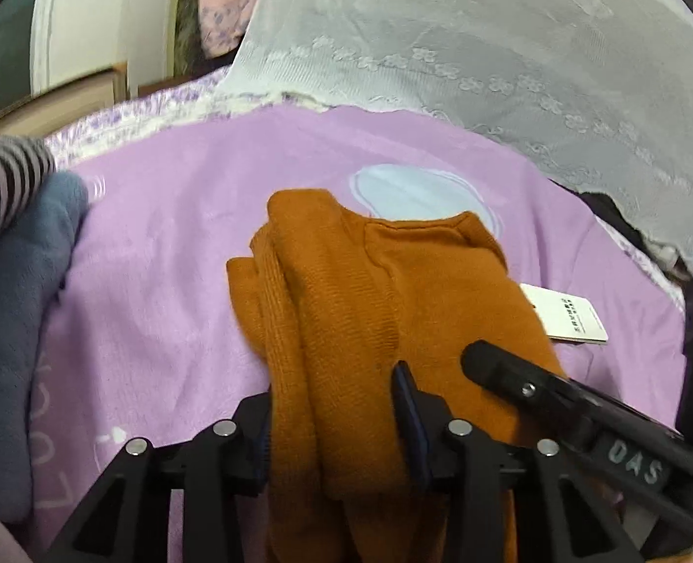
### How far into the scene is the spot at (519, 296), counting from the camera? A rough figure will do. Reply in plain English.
The depth at the spot at (519, 296) is 140 mm.

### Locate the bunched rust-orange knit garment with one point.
(372, 289)

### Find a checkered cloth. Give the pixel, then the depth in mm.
I don't see a checkered cloth.

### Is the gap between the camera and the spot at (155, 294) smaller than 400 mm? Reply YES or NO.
YES

